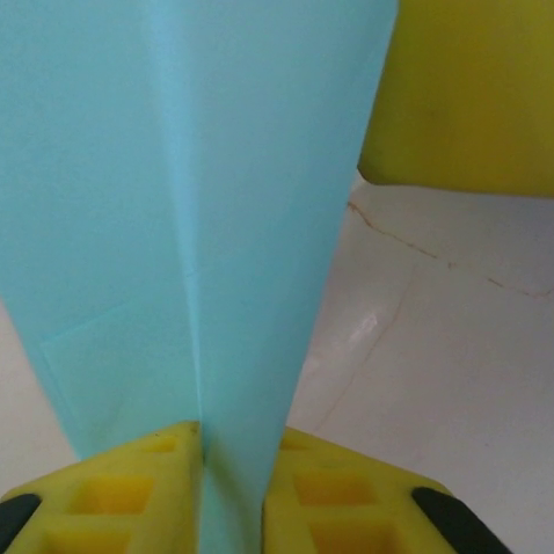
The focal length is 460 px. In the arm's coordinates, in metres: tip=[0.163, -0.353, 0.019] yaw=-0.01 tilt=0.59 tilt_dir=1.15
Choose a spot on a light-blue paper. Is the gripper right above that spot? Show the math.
Light-blue paper: at (144, 157)
Going straight down, the gripper lands at: (221, 439)
Offset right in the image ~ -0.017 m
Offset up in the image ~ 0.059 m
Image right, in the arm's axes = (cos(yaw), sin(yaw)) = (cos(-0.01), sin(-0.01)) = (1.000, -0.010)
Image up, in the arm's axes = (-sin(yaw), cos(yaw)) = (0.010, 1.000)
Move = offset right * image right + offset up * image up = -0.017 * (1.000, -0.010) + 0.059 * (0.010, 1.000) = (-0.016, 0.059) m
Goal = tip + move = (0.163, -0.353) + (-0.016, 0.059) = (0.147, -0.294) m
Length of the move = sqrt((-0.016)**2 + 0.059**2) = 0.061 m
Lined up (within 0.02 m)? 0.061 >= 0.02, so no
